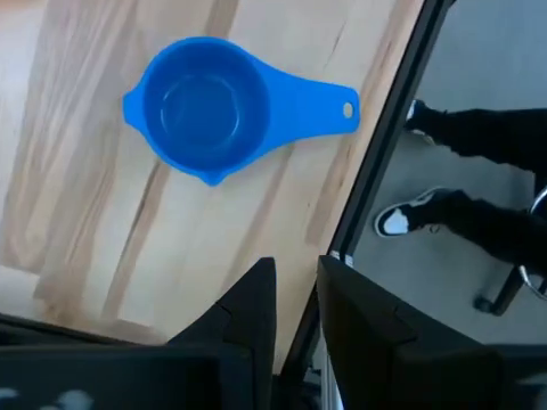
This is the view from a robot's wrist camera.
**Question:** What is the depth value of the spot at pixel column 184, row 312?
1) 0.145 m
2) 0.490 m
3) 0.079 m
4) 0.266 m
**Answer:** 4)

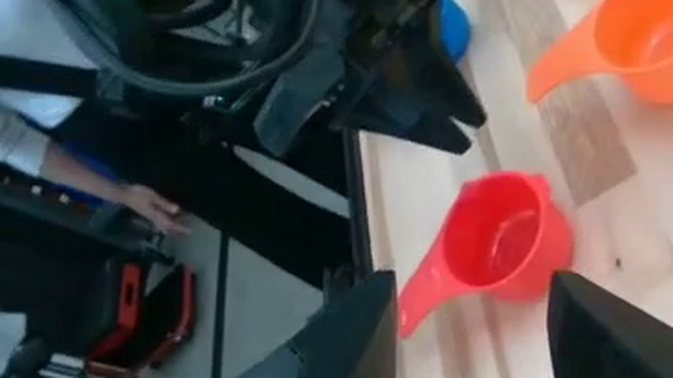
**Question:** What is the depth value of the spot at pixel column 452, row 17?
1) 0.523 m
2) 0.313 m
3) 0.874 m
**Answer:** 1)

